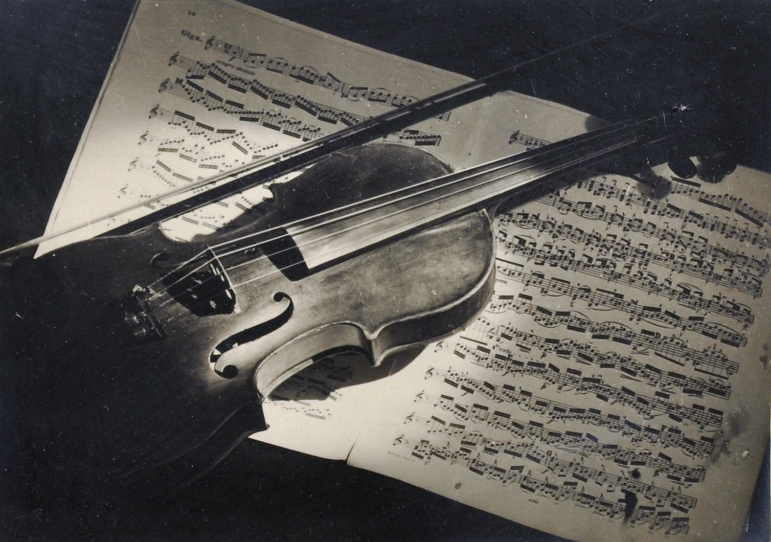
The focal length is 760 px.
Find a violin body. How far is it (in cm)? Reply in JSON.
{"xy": [227, 322], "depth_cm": 46.2}
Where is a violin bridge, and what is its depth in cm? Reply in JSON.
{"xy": [203, 287], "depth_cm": 46.7}
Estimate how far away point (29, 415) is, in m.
0.441
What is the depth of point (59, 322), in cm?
44.6
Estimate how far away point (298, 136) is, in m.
0.553
